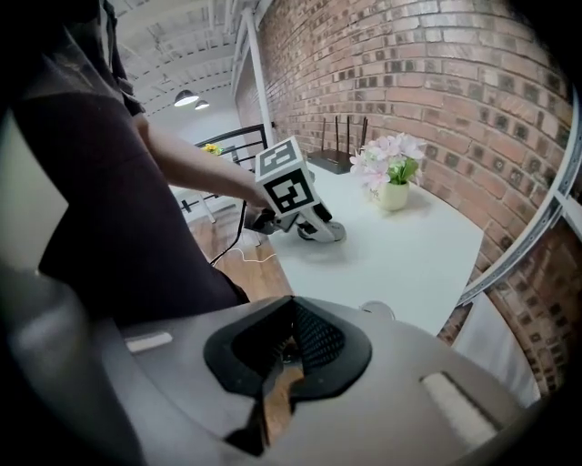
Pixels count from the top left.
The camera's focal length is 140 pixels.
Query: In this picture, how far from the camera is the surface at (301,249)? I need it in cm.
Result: Around 28.7 centimeters.
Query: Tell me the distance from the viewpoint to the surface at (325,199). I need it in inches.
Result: Estimated at 16.2 inches.
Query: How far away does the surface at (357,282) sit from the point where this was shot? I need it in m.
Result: It's 0.219 meters away.
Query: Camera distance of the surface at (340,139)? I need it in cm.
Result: Its depth is about 72.6 centimeters.
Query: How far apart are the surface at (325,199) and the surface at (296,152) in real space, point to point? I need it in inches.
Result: Roughly 10.9 inches.
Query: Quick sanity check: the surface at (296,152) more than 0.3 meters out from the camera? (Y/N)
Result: N
